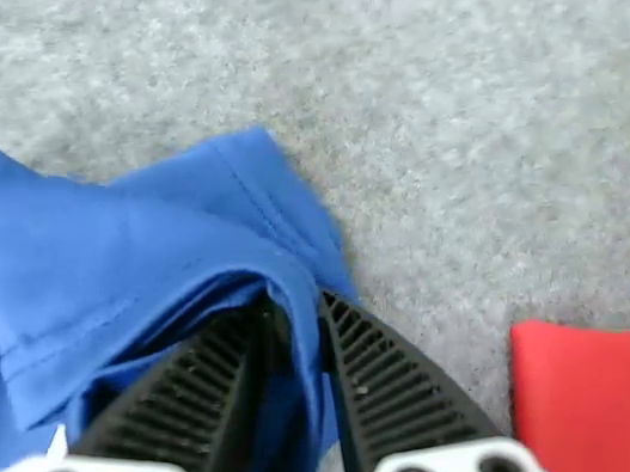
Need to know if point column 493, row 191 is further from the camera than point column 178, row 430.
yep

Give me the depth of point column 591, row 348.
8.3 in

Tell me the distance from the viewpoint to point column 208, row 111.
9.0 in

